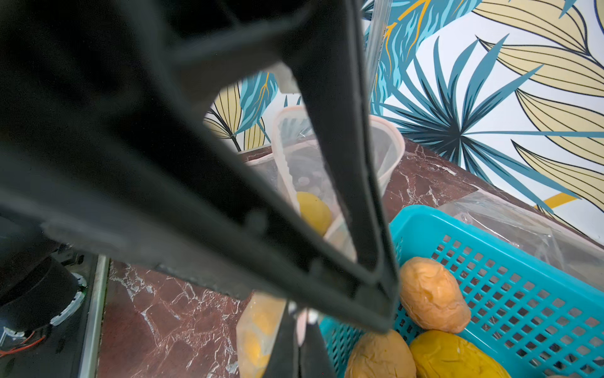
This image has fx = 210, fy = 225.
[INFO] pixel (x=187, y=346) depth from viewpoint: 241 millimeters.
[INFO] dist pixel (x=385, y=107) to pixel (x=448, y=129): 204 millimeters.
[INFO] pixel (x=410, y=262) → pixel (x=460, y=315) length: 62 millimeters.
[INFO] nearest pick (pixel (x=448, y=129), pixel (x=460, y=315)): Pixel (x=460, y=315).
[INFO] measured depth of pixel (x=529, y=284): 206 millimeters.
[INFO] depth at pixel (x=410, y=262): 238 millimeters.
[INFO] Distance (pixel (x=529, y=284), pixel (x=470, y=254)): 50 millimeters.
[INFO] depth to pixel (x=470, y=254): 228 millimeters.
